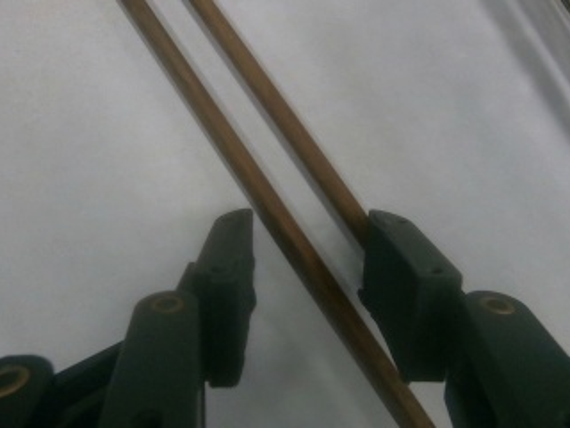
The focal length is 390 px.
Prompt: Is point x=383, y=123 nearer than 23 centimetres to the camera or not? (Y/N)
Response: Y

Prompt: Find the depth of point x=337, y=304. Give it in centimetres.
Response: 11.3 centimetres

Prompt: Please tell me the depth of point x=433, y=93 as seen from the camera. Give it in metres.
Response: 0.119 metres

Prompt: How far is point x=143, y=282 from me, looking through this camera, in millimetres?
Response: 108 millimetres

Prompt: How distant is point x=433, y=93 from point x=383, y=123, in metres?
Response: 0.019 metres

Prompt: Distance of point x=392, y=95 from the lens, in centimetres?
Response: 11.8 centimetres

